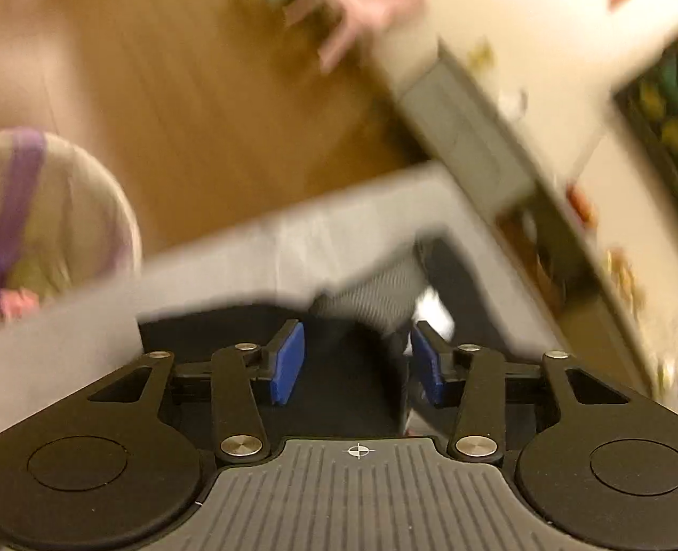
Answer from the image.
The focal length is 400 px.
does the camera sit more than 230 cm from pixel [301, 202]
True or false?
false
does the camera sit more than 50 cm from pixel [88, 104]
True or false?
true
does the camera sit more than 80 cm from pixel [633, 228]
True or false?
true
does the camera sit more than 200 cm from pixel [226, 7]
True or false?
false
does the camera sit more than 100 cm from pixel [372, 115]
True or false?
true
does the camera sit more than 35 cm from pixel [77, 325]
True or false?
false
